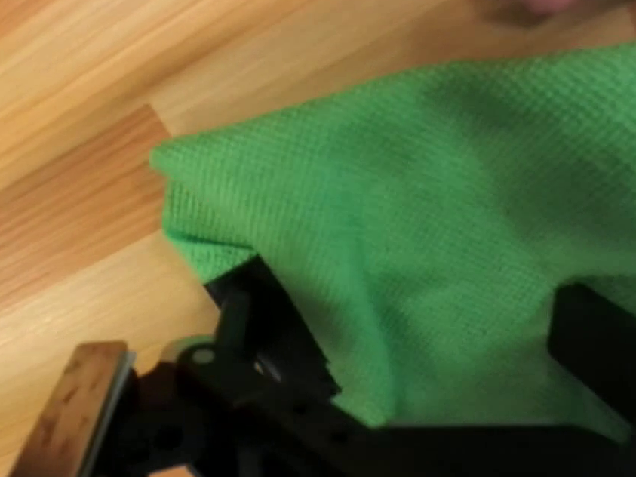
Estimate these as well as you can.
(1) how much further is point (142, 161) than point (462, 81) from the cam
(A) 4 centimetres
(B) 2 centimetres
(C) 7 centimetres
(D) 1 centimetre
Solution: A
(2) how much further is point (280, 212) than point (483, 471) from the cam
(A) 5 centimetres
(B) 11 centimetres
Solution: A
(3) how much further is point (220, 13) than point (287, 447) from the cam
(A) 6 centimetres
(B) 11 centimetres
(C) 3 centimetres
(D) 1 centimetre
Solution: A
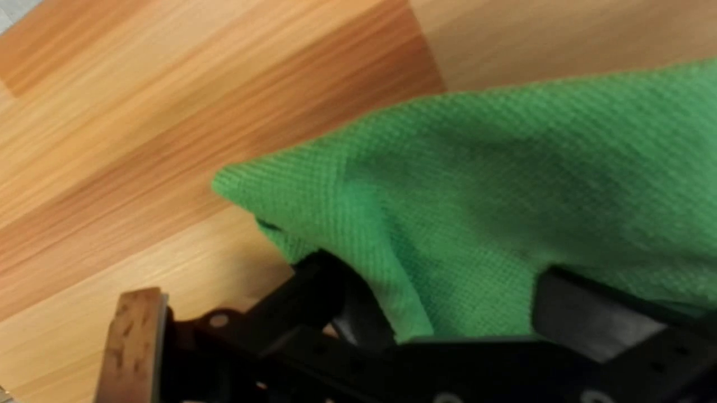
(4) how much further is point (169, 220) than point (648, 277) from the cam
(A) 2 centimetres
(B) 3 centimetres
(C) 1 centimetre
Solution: B
